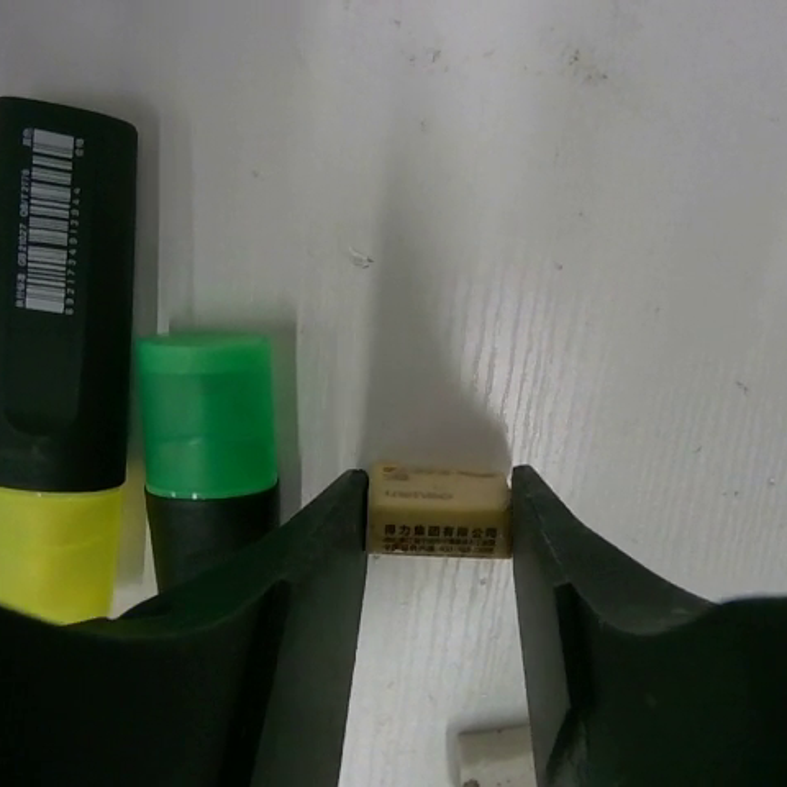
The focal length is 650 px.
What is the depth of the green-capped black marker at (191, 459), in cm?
12.8
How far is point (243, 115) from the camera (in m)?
0.130
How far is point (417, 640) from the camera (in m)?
0.168
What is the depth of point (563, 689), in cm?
6.9
